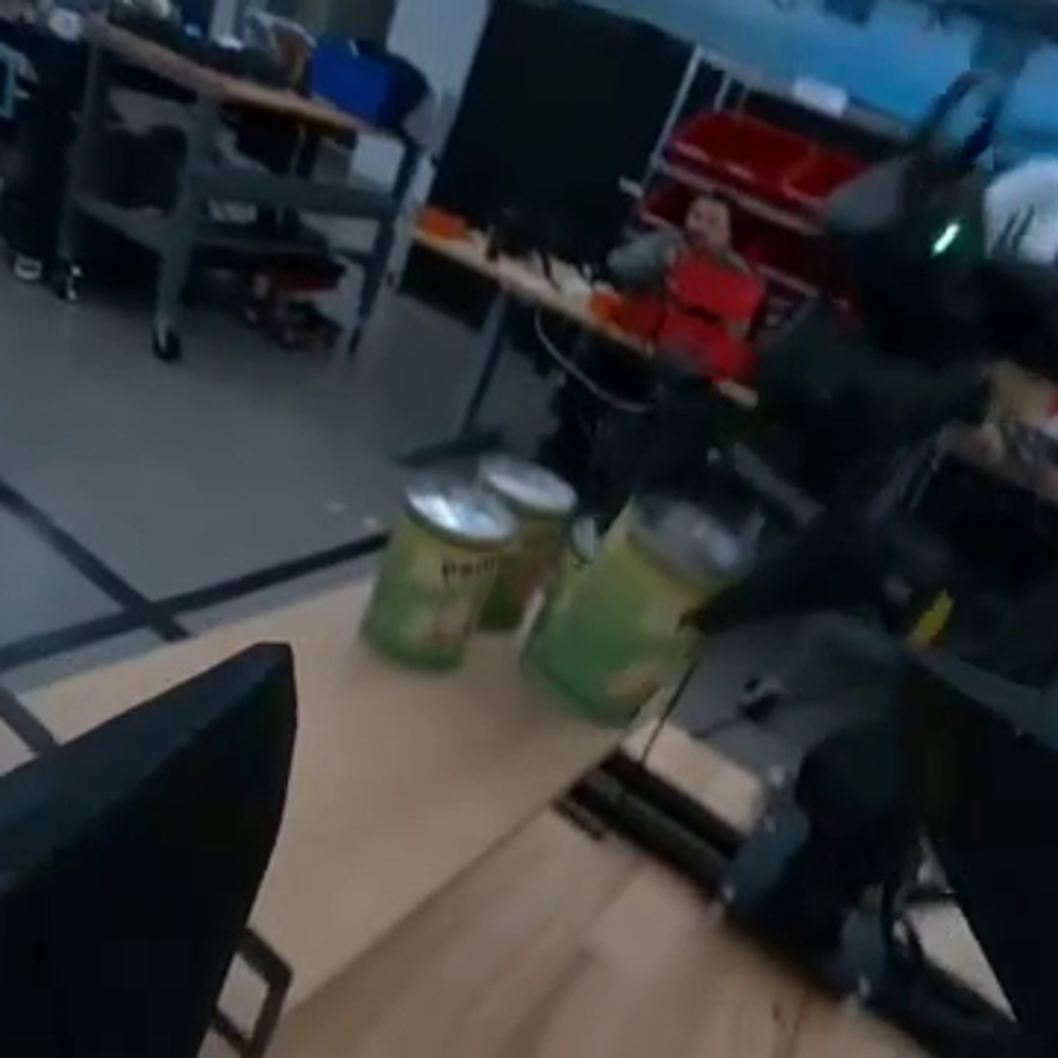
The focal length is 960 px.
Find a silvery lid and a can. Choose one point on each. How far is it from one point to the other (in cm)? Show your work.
Silvery lid: pixel (448, 501), depth ≈ 56.3 cm
Can: pixel (539, 498), depth ≈ 61.2 cm
Offset in the image plane ≈ 5.4 cm
Depth offset = 61.2 - 56.3 = 4.9 cm
Total distance = √(offset in the image plane² + depth offset²) = √(5.4² + 4.9²) = 7.3 cm
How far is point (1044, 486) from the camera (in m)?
2.327
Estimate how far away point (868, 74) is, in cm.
432.0
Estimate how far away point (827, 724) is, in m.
2.824
